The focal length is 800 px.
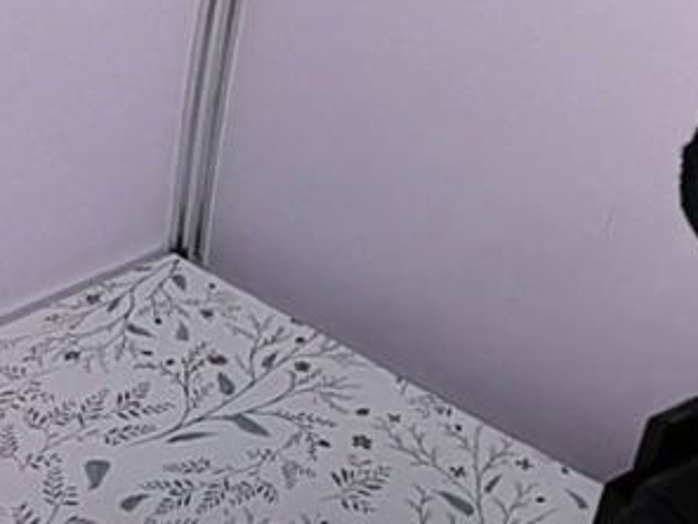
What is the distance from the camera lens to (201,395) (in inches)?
25.04

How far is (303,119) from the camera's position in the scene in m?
0.770

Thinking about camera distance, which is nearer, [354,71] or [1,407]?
[1,407]

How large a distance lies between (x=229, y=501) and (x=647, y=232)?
1.242ft

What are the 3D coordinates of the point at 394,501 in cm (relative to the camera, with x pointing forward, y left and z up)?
(56.6, -3.2, -17.3)

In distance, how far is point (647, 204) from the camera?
60.1 cm

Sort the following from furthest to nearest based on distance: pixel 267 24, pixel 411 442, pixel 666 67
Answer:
1. pixel 267 24
2. pixel 411 442
3. pixel 666 67

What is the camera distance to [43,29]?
0.630 meters

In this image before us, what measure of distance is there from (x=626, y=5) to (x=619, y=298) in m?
0.238

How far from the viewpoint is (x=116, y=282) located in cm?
76.9

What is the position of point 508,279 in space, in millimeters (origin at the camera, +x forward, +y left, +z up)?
(689, -138, -15)

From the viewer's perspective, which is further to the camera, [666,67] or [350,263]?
[350,263]

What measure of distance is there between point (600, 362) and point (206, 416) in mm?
332

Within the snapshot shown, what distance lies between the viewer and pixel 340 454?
60.3 centimetres

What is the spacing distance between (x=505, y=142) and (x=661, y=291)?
17.8 centimetres

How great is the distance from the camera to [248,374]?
2.214 ft

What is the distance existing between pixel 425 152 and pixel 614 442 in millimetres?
307

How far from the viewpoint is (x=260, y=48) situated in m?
0.778

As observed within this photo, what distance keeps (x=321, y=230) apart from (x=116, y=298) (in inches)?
8.22

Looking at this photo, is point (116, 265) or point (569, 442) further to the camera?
point (116, 265)

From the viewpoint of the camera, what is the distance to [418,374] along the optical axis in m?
0.770

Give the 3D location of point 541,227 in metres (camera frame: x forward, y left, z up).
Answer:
(0.659, -0.160, 0.030)

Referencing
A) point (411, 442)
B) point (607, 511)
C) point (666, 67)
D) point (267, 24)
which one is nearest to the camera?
point (607, 511)
